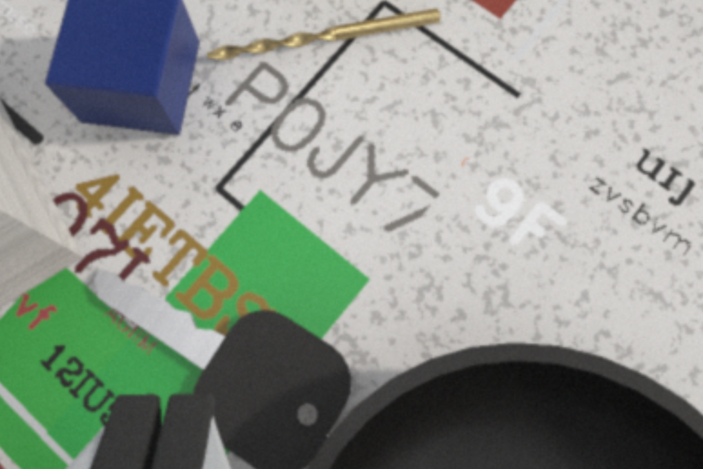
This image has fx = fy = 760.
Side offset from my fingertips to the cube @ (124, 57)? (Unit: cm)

It's 1.6 centimeters left.

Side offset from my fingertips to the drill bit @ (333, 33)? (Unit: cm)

It's 2.7 centimeters right.

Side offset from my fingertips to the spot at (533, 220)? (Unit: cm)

It's 6.8 centimeters right.

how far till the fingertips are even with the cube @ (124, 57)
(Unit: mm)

About 66 millimeters.

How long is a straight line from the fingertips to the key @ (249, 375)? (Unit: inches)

Around 2.0 inches to the key @ (249, 375).

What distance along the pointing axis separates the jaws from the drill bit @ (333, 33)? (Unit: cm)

8.8 centimeters or so.

